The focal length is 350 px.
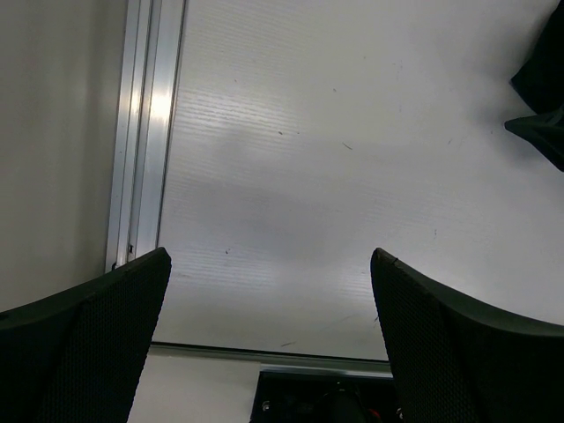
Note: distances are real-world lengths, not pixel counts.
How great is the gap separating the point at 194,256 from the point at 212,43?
0.693 feet

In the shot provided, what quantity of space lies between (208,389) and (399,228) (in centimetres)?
28.5

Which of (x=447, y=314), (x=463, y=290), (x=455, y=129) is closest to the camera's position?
(x=447, y=314)

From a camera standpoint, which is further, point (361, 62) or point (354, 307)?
point (354, 307)

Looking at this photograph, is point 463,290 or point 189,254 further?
point 463,290

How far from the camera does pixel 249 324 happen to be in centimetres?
39.1

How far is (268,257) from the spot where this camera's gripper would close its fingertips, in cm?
22.9

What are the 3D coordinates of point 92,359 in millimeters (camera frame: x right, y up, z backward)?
(-49, -38, -89)

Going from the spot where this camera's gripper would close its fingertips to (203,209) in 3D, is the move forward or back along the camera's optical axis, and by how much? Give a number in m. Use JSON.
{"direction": "forward", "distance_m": 0.206}

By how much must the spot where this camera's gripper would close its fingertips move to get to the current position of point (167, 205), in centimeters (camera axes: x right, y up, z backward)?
(-10.9, 2.6, -20.1)

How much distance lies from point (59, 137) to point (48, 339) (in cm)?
31.4

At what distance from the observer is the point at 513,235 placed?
411mm

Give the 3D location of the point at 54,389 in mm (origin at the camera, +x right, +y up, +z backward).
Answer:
(-50, -38, -74)

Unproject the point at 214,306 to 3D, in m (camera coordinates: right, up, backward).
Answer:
(-0.074, -0.100, -0.380)

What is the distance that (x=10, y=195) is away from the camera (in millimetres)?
330

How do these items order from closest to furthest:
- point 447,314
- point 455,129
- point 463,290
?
point 447,314 < point 455,129 < point 463,290

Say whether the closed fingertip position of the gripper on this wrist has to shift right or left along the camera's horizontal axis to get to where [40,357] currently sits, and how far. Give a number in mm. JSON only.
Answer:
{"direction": "left", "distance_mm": 43}

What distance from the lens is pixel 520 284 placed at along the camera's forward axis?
0.428 metres

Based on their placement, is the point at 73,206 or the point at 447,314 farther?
the point at 73,206

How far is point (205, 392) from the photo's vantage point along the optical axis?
395 mm

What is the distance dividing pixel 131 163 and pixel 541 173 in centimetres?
45.4

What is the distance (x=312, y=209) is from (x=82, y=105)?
0.801 ft

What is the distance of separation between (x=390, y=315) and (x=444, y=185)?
1.018 ft

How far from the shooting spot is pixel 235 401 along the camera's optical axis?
0.403m

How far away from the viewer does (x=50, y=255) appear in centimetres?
34.7

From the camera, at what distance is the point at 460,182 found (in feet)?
1.270

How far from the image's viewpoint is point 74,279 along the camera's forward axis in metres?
0.356
